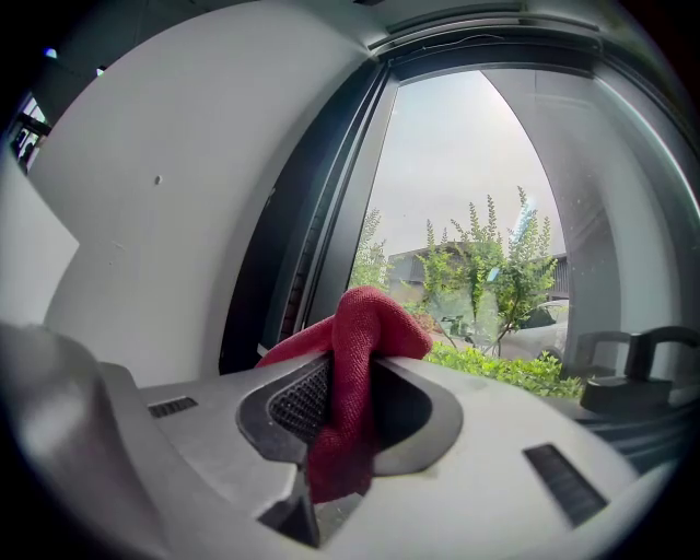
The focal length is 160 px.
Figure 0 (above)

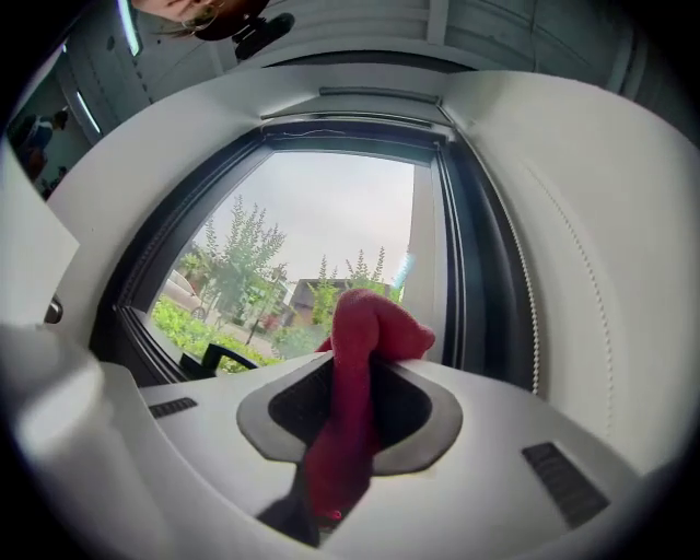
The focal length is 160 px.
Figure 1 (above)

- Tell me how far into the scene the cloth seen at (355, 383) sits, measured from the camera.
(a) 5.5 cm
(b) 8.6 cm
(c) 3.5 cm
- (b)
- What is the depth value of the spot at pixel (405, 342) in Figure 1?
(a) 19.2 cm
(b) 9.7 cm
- (b)
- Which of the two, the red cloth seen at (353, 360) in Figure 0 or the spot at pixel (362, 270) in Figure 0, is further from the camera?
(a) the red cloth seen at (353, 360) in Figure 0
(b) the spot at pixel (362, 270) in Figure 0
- (b)
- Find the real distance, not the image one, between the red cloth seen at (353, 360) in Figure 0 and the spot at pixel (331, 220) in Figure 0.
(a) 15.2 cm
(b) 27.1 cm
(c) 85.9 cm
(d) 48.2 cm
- (a)
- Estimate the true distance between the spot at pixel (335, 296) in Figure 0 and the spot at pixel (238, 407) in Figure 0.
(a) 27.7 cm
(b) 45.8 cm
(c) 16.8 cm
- (c)
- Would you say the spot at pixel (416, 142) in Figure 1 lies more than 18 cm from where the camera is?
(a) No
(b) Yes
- (b)
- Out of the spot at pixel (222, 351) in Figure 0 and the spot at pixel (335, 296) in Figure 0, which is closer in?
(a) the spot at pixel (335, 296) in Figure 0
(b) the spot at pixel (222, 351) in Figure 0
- (b)
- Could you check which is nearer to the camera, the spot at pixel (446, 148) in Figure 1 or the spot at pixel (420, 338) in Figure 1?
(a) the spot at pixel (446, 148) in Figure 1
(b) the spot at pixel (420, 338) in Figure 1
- (b)
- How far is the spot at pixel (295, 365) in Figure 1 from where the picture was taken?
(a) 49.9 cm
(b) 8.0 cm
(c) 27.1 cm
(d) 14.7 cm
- (b)
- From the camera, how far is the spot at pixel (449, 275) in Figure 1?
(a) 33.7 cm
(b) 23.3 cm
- (b)
